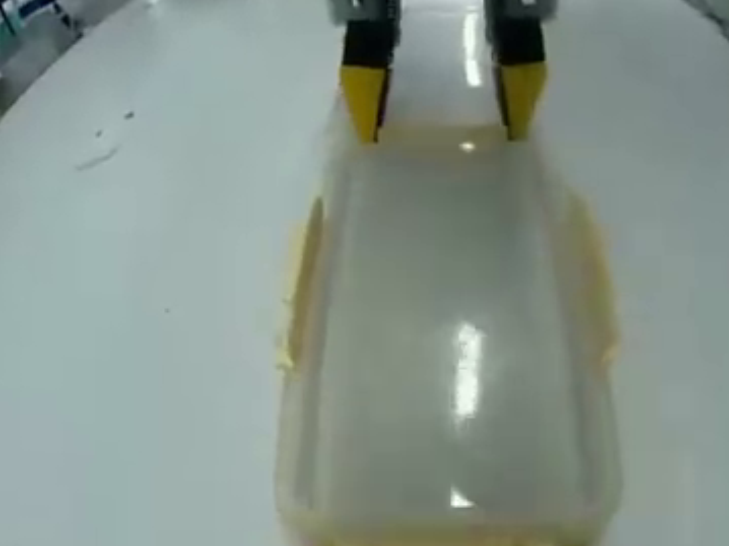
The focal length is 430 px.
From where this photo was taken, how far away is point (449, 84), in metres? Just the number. 0.252
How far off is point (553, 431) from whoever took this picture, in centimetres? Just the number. 12.2
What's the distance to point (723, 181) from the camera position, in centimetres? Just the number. 17.8
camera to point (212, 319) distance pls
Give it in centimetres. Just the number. 17.6
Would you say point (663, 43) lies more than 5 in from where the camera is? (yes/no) yes
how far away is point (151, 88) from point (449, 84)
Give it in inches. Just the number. 11.3
